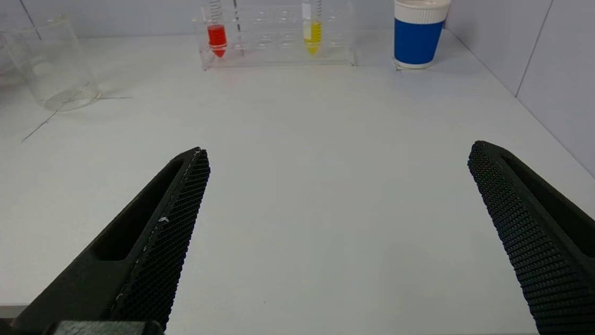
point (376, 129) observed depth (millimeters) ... 387
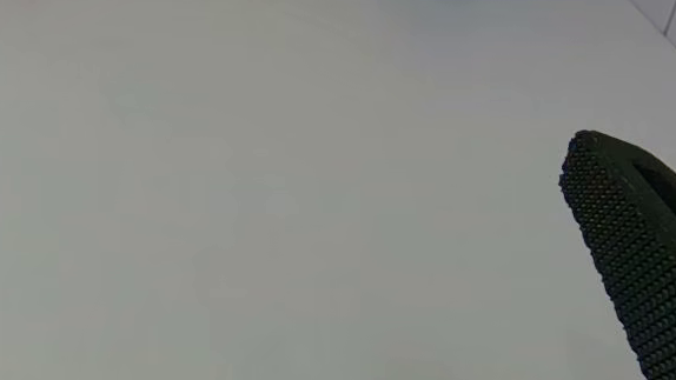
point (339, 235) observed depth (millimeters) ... 319
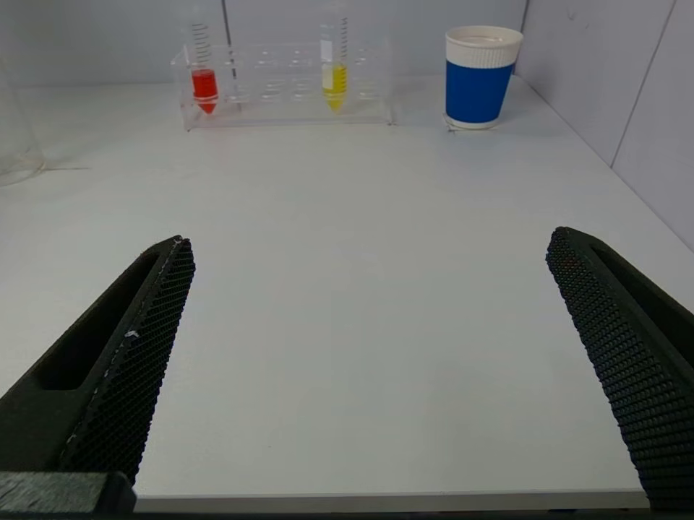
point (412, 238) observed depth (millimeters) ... 364
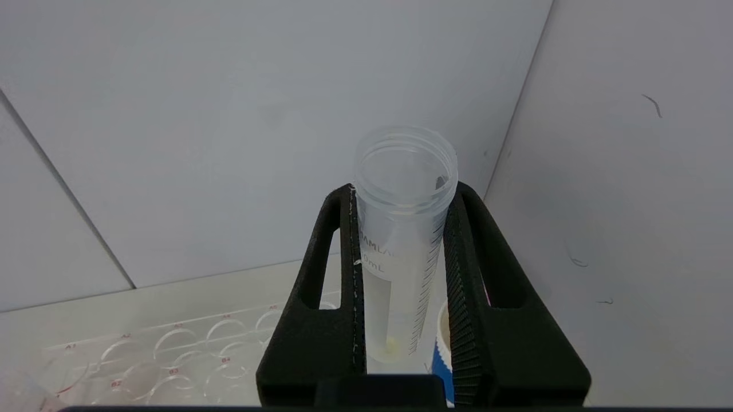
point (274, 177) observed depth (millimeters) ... 342
